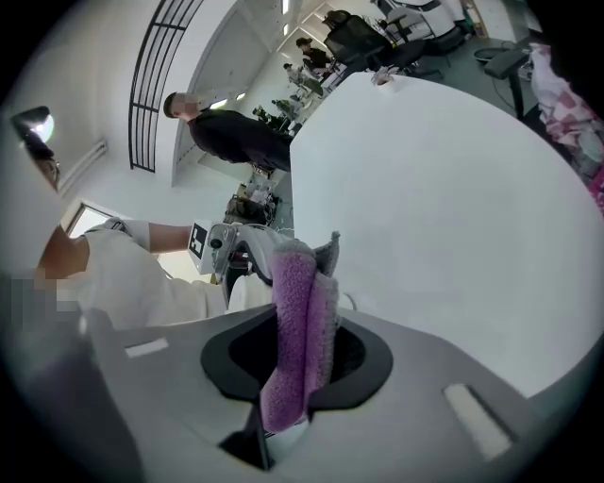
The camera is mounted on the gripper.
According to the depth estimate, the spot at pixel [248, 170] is 4.645 m from the camera.
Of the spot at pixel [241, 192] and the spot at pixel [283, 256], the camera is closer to the spot at pixel [283, 256].
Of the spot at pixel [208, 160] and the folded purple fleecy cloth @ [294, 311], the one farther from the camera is the spot at pixel [208, 160].
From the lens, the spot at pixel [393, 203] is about 0.232 m away.
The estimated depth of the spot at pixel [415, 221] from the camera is 0.191 m.
